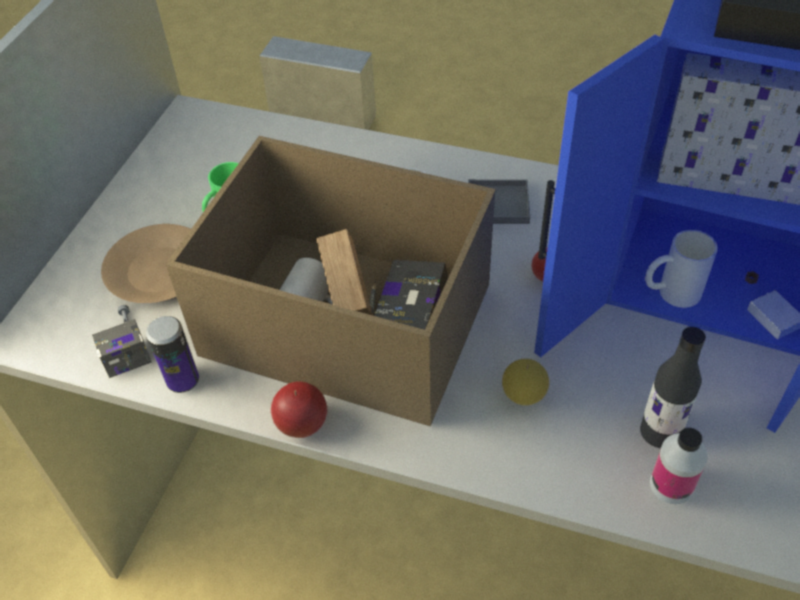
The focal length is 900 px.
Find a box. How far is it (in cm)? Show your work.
Position in the image: (121, 348)
Edges: (113, 327), (129, 370)
Apparent span = sqrt((129 - 113)**2 + (370 - 327)**2) = 46 px
Real span ~ 7.3 cm
Distance from the camera = focal length * real span / apparent span = 900 * 7.3 / 46 = 142.8 cm
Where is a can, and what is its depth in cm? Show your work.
Position in the image: (172, 354)
Edges: (157, 360), (189, 347)
Apparent span = sqrt((189 - 157)**2 + (360 - 347)**2) = 35 px
Real span ~ 5.1 cm
Distance from the camera = focal length * real span / apparent span = 900 * 5.1 / 35 = 131.1 cm
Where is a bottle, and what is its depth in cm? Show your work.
Position in the image: (674, 390)
Edges: (654, 380), (697, 394)
Apparent span = sqrt((697 - 654)**2 + (394 - 380)**2) = 45 px
Real span ~ 5.8 cm
Distance from the camera = focal length * real span / apparent span = 900 * 5.8 / 45 = 116.0 cm
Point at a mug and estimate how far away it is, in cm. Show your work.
Position in the image: (684, 271)
Edges: (668, 302), (692, 230)
Apparent span = sqrt((692 - 668)**2 + (302 - 230)**2) = 76 px
Real span ~ 12.3 cm
Distance from the camera = focal length * real span / apparent span = 900 * 12.3 / 76 = 145.7 cm
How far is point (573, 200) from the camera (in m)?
1.190
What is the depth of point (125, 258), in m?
1.593
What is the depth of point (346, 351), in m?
1.288
